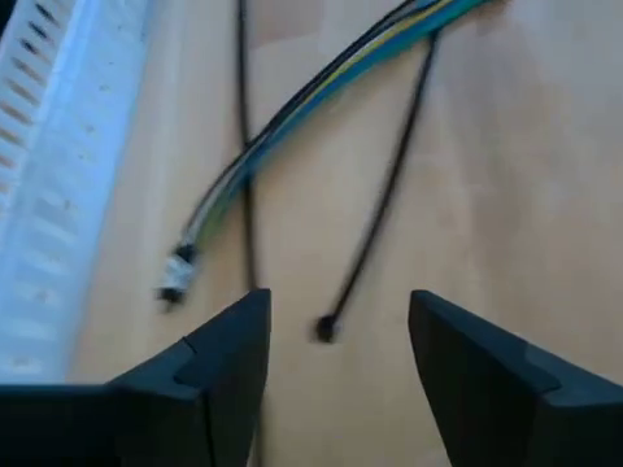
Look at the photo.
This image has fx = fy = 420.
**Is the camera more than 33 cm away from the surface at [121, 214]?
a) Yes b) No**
b)

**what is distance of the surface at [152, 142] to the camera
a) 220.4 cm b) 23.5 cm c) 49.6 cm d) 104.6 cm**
b)

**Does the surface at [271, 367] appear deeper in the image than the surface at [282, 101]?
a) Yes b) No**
b)

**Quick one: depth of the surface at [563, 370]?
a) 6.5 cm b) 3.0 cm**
a)

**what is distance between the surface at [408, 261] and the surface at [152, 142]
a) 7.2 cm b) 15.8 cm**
b)

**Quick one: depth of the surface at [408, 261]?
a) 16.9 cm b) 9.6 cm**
a)

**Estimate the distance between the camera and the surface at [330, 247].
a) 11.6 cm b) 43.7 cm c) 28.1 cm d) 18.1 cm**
d)

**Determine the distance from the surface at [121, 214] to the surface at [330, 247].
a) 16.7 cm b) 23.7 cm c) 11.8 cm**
c)

